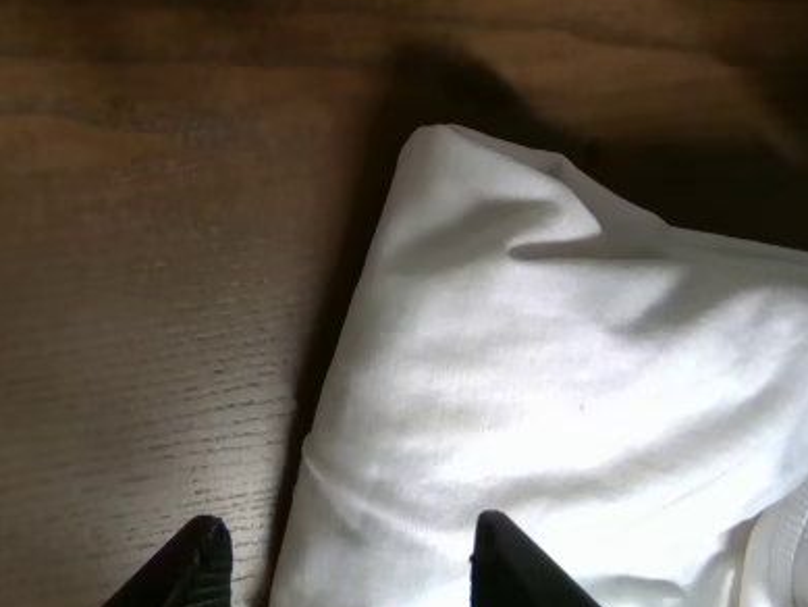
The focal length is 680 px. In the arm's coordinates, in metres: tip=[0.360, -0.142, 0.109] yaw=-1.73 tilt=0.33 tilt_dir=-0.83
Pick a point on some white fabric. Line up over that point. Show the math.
White fabric: at (530, 298)
Spot straight below the gripper: (252, 344)
Offset right in the image ≈ 0.064 m
Offset up in the image ≈ 0.021 m
Image right, in the arm's axes = (cos(yaw), sin(yaw)) = (cos(-1.73), sin(-1.73)) = (-0.159, -0.987)
Image up, in the arm's axes = (-sin(yaw), cos(yaw)) = (0.987, -0.159)
Move = offset right · image right + offset up · image up = 0.064 · (-0.159, -0.987) + 0.021 · (0.987, -0.159) = (0.011, -0.067) m
New position = tip + move = (0.360, -0.142) + (0.011, -0.067) = (0.371, -0.209) m
Length of the move = √(0.011² + (-0.067)²) = 0.068 m
Lined up to begin with (within 0.02 m)? 0.068 ≥ 0.02, so no
